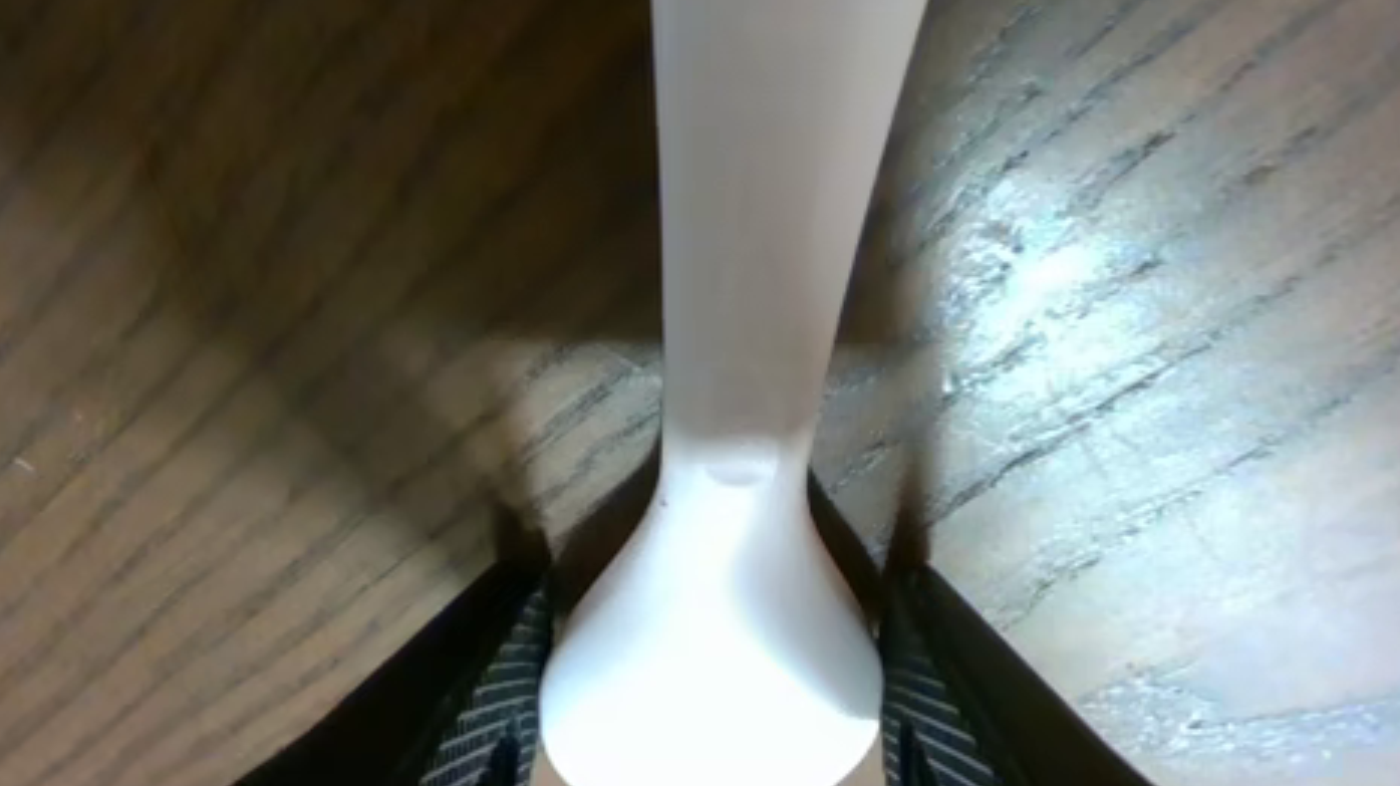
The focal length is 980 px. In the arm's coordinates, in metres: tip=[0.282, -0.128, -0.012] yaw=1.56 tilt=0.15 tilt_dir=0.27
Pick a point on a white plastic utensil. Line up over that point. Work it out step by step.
White plastic utensil: at (778, 73)
Where the gripper would land: (705, 637)
Offset right in the image ~ 0.004 m
Offset up in the image ~ 0.058 m
Image right, in the arm's axes = (cos(yaw), sin(yaw)) = (cos(1.56), sin(1.56)) = (0.011, 1.000)
Image up, in the arm's axes = (-sin(yaw), cos(yaw)) = (-1.000, 0.011)
Move = offset right * image right + offset up * image up = 0.004 * (0.011, 1.000) + 0.058 * (-1.000, 0.011) = (-0.058, 0.005) m
Target = tip + move = (0.282, -0.128) + (-0.058, 0.005) = (0.224, -0.123) m
Distance to move = sqrt((-0.058)**2 + 0.005**2) = 0.058 m
Lined up already (within 0.02 m)? 0.058 >= 0.02, so no
